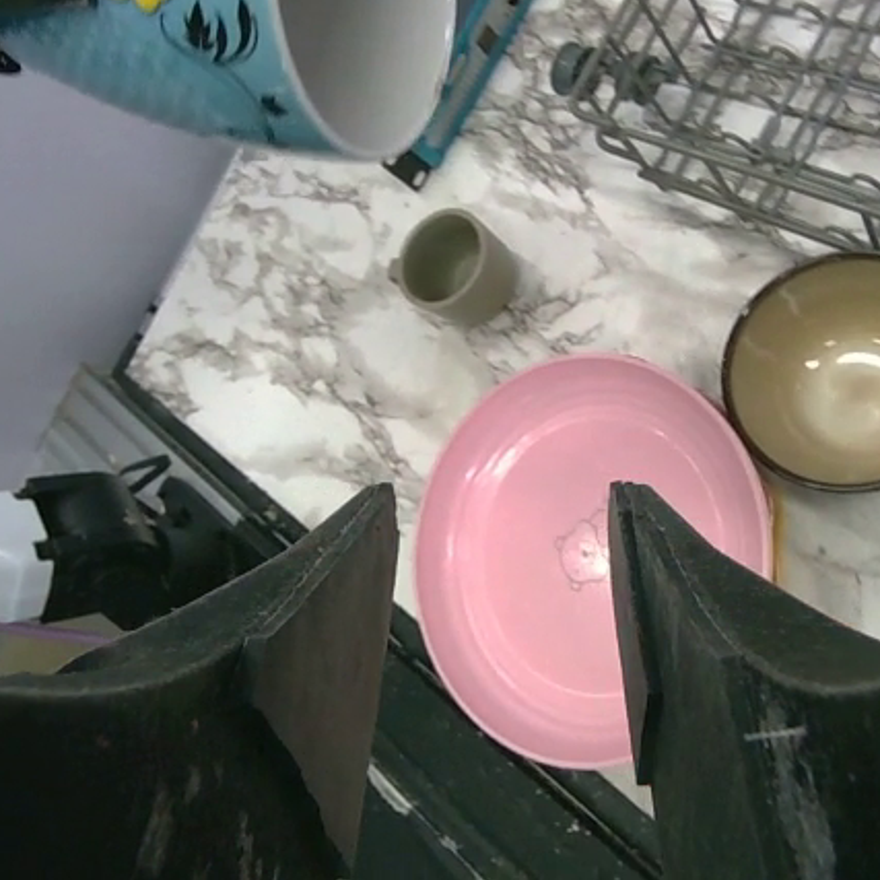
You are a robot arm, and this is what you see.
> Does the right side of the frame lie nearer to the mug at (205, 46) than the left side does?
no
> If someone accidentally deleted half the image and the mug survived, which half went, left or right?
right
